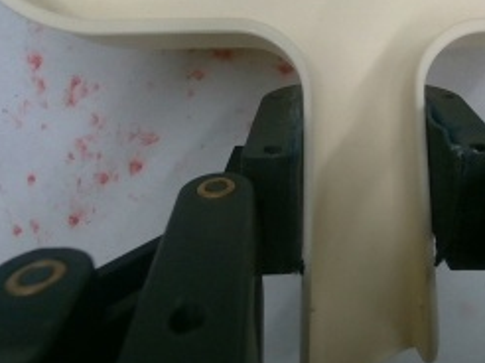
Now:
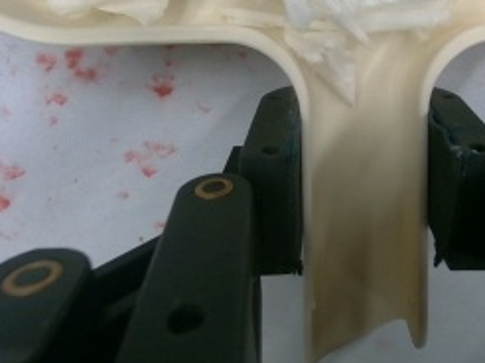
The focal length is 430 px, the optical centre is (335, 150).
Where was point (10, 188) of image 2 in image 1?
[144, 153]
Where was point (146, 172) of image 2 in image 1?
hidden
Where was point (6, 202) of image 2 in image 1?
[139, 166]
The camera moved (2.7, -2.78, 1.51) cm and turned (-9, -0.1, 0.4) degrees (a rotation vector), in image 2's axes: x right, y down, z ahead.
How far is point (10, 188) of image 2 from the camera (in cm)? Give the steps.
In image 1: (144, 153)
Lens distortion: small
Without the rotation = (144, 153) rotated by (9, 0.1, -0.4) degrees = (143, 86)
Parallax in x = 143 − 10 = 133 px
Pixels from centre = 143 − 335 = -192 px
Depth = (focal length × move right − pixels from centre × move ahead) ÷ parallax = (430 × 2.7 − (-192) × 1.51) ÷ 133 = (1161 − (-289.92)) ÷ 133 = 1450.92 ÷ 133 = 10.9 cm
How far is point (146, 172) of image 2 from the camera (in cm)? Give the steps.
In image 1: hidden, so can't triangulate
Estimated depth ≈ 10.7 cm
